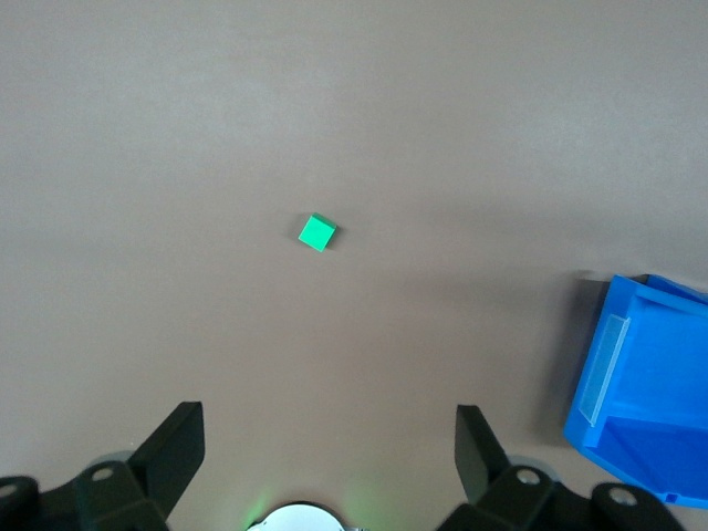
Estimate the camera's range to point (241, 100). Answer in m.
0.537

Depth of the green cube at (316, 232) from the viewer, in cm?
55.4

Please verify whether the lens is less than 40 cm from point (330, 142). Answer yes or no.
No.

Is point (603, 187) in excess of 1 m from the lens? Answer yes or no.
No.

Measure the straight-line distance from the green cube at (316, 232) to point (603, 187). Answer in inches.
14.7

